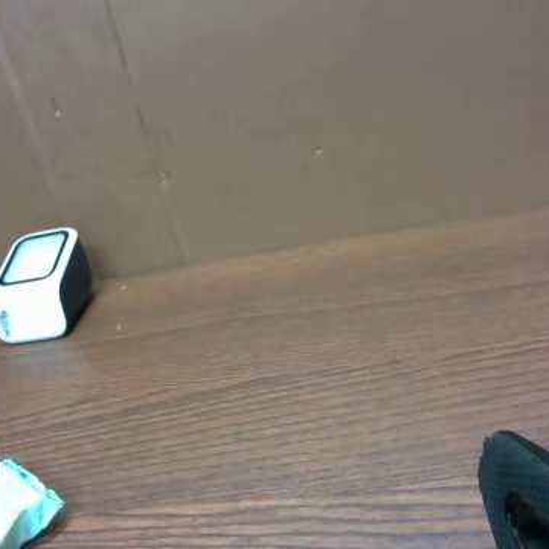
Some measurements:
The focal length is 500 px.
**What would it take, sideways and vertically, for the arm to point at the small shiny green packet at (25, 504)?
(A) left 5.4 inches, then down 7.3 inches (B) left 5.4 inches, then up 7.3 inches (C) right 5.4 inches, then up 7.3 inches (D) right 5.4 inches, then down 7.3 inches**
A

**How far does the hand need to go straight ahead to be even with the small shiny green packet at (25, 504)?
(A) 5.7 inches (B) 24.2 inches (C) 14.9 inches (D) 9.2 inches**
A

